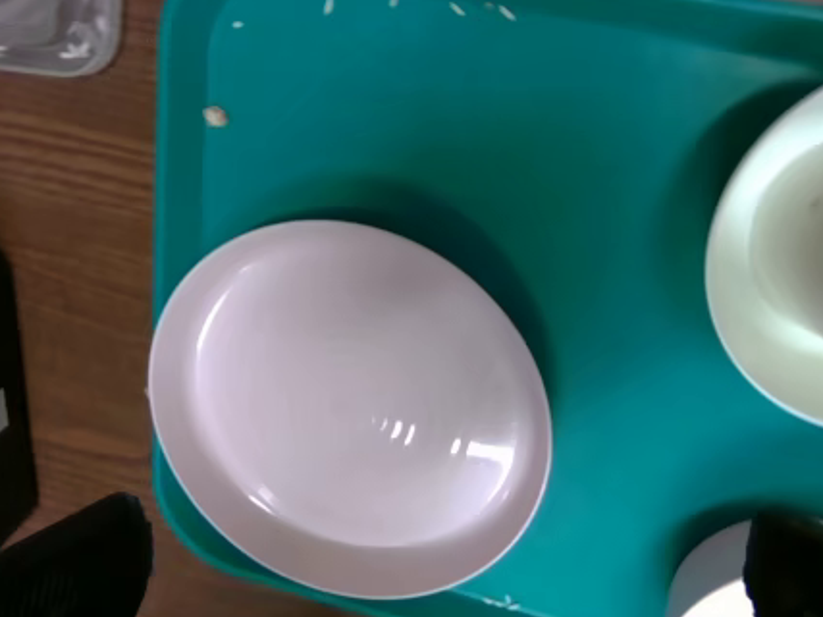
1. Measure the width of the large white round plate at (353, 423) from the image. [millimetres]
approx. 185 mm
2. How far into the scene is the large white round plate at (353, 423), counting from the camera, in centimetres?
approx. 29.6 cm
